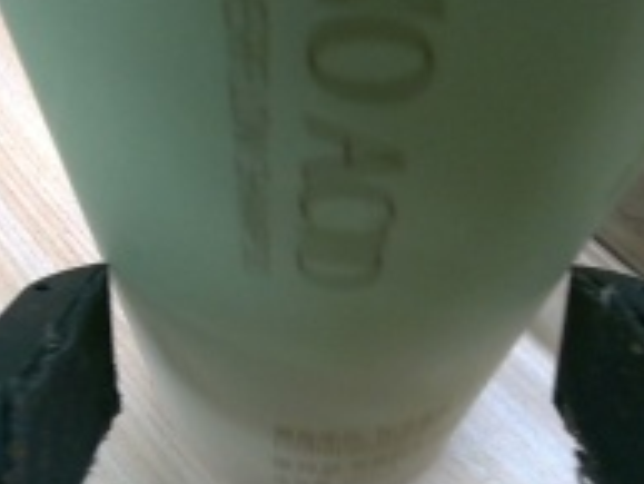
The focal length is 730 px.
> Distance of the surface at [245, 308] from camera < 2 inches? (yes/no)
No
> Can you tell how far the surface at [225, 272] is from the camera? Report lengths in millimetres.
69 millimetres
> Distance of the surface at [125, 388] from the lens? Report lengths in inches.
6.9 inches
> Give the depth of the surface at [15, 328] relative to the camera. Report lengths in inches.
3.0 inches
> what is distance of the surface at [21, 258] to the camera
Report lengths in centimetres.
19.4 centimetres
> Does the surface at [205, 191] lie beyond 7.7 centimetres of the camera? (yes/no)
No
